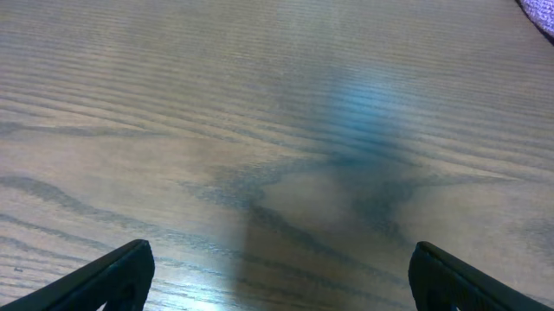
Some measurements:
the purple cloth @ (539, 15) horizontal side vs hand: right
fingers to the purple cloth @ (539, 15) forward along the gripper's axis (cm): 19.8
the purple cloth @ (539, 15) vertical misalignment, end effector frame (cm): up: 7.5
